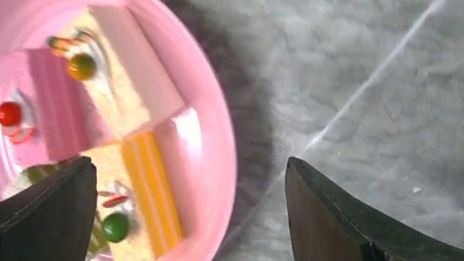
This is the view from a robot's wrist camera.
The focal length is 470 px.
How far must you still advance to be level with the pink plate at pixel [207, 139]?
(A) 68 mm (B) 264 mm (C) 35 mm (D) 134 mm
(A)
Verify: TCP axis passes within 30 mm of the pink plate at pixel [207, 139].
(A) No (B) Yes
(A)
